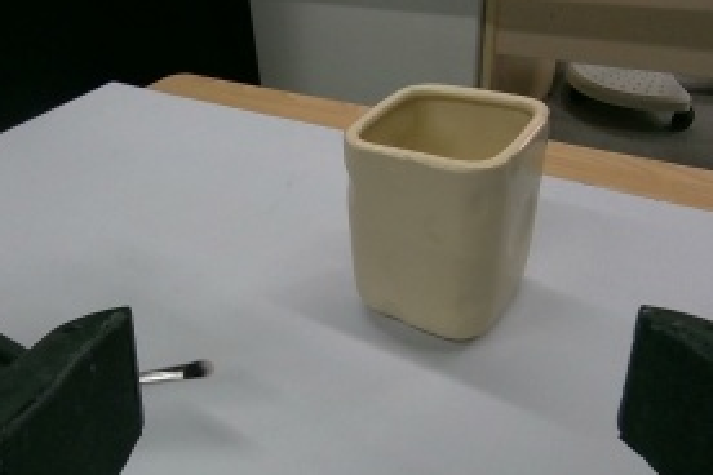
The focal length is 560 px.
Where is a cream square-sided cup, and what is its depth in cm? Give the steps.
Location: (412, 243)
Edge pixels: (417, 325), (454, 85)
Apparent size = √((454 − 417)² + (325 − 85)²) = 243 px
True size ≈ 12.7 cm
Depth = focal length × true size / apparent size = 560 × 12.7 / 243 = 29.3 cm
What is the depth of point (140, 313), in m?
0.348
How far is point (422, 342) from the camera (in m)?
0.305
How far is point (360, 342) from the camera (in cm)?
31.0
